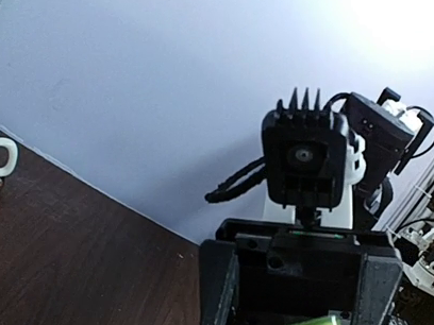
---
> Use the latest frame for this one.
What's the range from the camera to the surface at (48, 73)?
27.2 in.
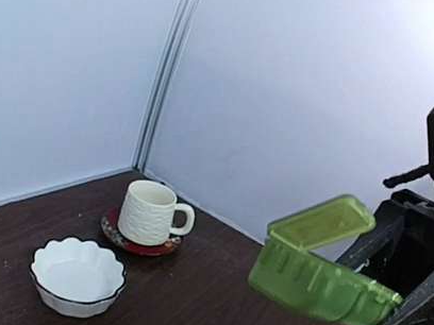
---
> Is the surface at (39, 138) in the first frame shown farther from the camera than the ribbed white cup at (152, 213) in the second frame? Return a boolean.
True
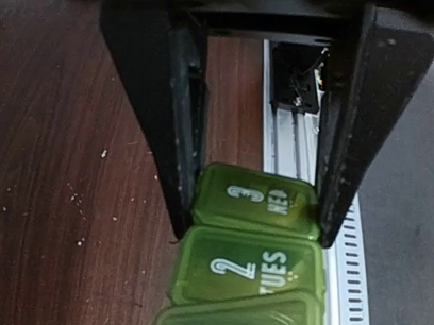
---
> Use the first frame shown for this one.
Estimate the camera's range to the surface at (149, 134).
28.0 in.
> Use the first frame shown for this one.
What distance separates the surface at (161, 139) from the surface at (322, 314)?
22.5 in.
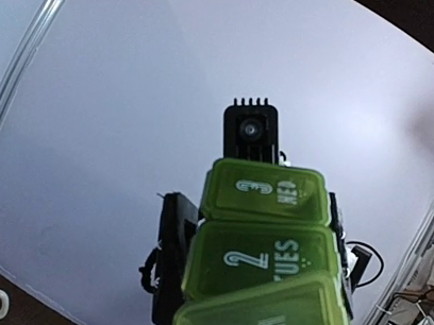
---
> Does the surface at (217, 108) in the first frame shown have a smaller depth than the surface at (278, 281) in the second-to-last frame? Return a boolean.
False
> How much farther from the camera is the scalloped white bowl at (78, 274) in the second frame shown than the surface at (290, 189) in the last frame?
15.3 in.
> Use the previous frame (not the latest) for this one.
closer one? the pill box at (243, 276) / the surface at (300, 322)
The surface at (300, 322).
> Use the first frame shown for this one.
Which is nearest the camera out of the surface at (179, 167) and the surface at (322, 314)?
The surface at (322, 314).
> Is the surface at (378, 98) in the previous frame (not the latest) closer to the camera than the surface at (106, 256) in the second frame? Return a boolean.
True
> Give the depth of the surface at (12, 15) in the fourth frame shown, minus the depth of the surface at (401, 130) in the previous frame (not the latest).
6.1 in.
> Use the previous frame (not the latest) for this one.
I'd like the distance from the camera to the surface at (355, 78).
3.3 in.
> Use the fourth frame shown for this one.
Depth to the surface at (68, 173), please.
30.5 in.
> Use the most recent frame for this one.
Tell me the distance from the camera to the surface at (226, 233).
3.8 in.
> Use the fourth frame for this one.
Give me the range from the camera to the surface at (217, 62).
29.7 in.
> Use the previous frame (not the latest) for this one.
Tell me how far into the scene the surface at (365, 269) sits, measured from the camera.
15.0 in.
